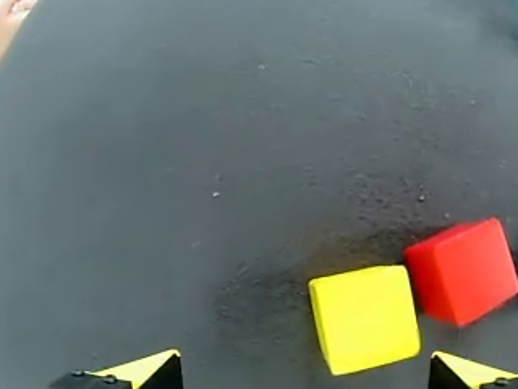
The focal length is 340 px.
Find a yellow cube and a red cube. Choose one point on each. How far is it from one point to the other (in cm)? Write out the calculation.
Yellow cube: pixel (365, 315), depth ≈ 10.1 cm
Red cube: pixel (462, 269), depth ≈ 10.6 cm
Difference in the image plane ≈ 3.7 cm
Depth difference = 10.6 − 10.1 = 0.5 cm
Distance = √(difference in the image plane² + depth difference²) = √(3.7² + 0.5²) = 3.7 cm
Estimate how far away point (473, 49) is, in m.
0.147
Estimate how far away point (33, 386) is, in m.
0.117
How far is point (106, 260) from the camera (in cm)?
12.7
